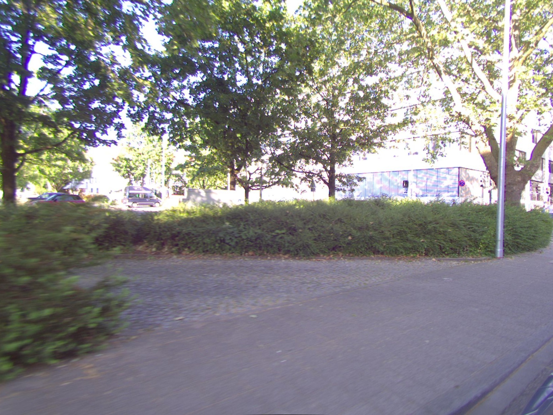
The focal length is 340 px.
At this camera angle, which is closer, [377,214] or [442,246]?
[442,246]

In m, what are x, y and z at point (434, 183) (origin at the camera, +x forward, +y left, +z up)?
(38.16, -17.85, 2.63)

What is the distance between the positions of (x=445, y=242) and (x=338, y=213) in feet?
9.47

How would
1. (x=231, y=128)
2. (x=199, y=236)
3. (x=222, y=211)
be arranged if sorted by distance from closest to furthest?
(x=199, y=236) < (x=222, y=211) < (x=231, y=128)

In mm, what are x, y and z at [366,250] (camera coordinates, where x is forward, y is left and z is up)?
(8829, -2342, -1080)

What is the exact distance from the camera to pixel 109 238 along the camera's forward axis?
28.7 feet

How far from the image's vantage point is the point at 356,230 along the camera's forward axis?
355 inches

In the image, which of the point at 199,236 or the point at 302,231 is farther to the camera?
the point at 302,231

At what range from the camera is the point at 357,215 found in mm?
9334

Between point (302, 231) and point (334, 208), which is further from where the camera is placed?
point (334, 208)

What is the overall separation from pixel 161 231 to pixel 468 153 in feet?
122

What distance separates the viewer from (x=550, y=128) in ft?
39.7

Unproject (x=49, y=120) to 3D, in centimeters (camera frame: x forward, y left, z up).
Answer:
(1179, 766, 281)

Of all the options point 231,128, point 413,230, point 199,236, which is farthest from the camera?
point 231,128

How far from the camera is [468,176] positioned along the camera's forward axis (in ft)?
121

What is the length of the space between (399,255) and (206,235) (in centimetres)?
495

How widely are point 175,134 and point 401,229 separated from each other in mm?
13868

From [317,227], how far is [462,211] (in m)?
4.27

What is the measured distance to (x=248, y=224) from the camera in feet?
30.1

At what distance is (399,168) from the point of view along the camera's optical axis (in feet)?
136

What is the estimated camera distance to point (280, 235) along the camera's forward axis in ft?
28.6

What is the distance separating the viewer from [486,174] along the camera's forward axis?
60.8ft

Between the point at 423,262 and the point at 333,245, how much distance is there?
2.20 m
